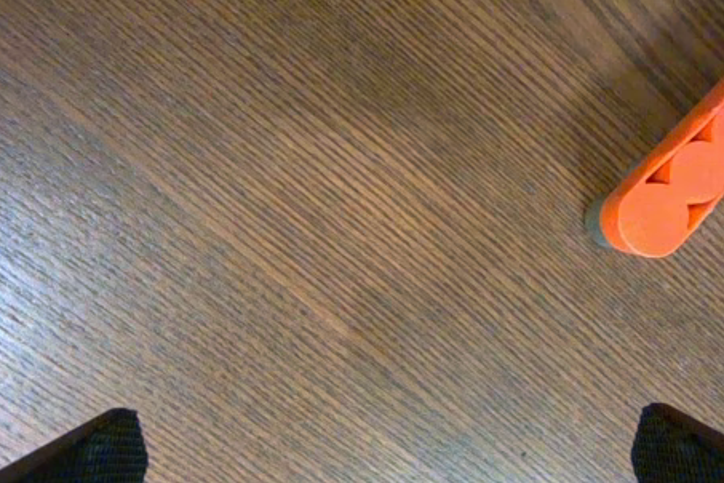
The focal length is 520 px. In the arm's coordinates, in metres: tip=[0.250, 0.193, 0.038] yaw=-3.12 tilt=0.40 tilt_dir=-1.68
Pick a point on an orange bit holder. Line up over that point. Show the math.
Orange bit holder: pixel (644, 218)
Spot straight below the gripper: (379, 359)
Gap right in the picture ≈ 0.063 m
Gap up in the picture ≈ 0.041 m
Picture right, in the arm's axes = (cos(yaw), sin(yaw)) = (cos(-3.12), sin(-3.12)) = (-1.000, -0.022)
Picture up, in the arm's axes = (-sin(yaw), cos(yaw)) = (0.022, -1.000)
Move = gap right * picture right + gap up * picture up = 0.063 * (-1.000, -0.022) + 0.041 * (0.022, -1.000) = (-0.062, -0.042) m
New position = tip + move = (0.250, 0.193) + (-0.062, -0.042) = (0.188, 0.151) m
Length of the move = sqrt((-0.062)^2 + (-0.042)^2) = 0.075 m
Lined up to begin with (within 0.02 m)? 0.075 >= 0.02, so no
